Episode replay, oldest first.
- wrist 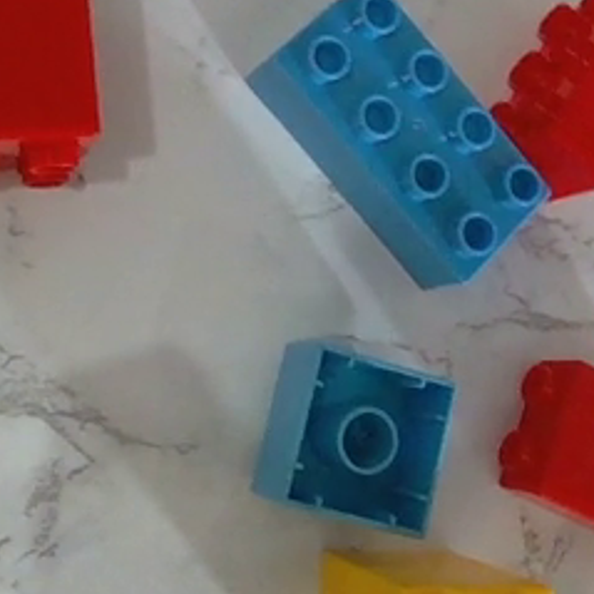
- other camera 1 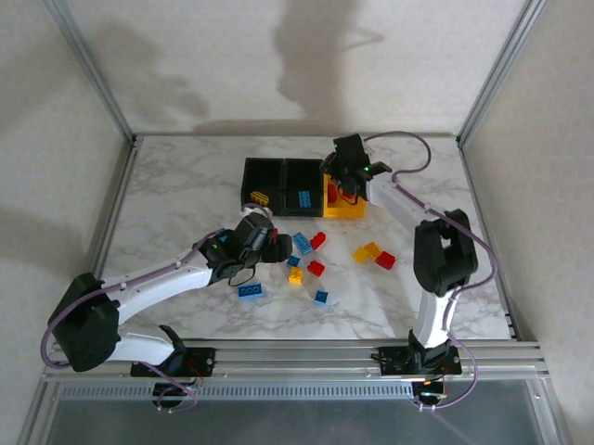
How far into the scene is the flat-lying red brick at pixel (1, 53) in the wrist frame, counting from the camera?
6.7 inches
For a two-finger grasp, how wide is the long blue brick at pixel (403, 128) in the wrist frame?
1.4 inches
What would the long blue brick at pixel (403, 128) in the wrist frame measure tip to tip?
2.4 inches
